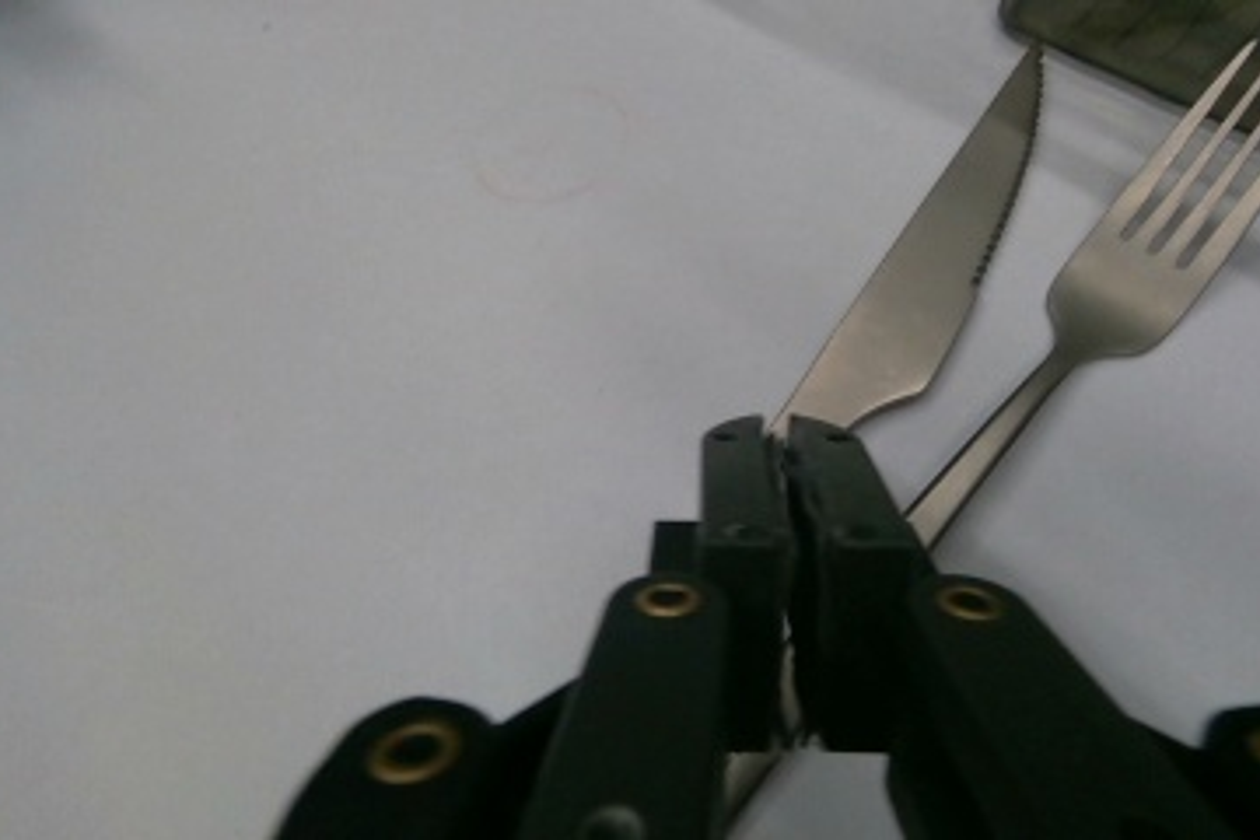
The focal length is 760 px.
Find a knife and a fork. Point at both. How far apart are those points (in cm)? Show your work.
Knife: at (873, 369), depth: about 14.4 cm
Fork: at (1142, 267), depth: about 14.7 cm
Difference in the image plane: about 5.7 cm
Depth difference = 14.7 - 14.4 = 0.3 cm
Distance = sqrt(difference in the image plane^2 + depth difference^2) = sqrt(5.7^2 + 0.3^2) = 5.7 cm
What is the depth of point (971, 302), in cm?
14.8
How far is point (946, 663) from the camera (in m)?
0.062
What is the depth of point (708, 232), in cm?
16.5
